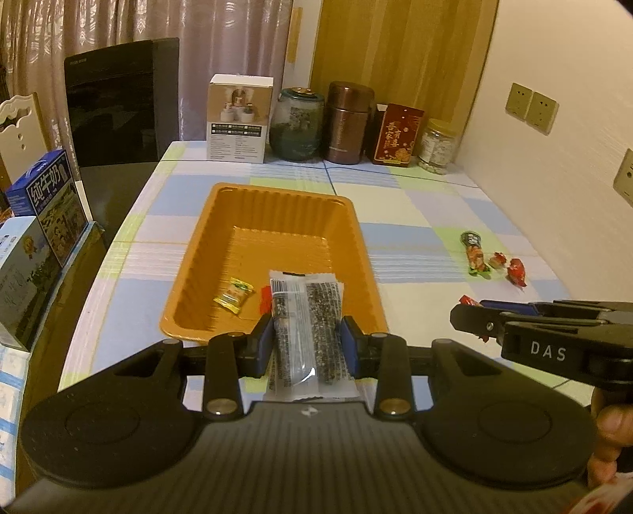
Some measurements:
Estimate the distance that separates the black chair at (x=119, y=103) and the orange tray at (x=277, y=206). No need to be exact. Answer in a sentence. The distance is about 62 cm.
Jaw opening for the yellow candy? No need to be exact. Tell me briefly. 3 cm or so.
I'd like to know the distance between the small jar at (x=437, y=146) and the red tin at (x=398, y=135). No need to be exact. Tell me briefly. About 13 cm apart.
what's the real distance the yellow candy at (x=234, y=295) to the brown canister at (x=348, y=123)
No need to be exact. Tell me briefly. 49 cm
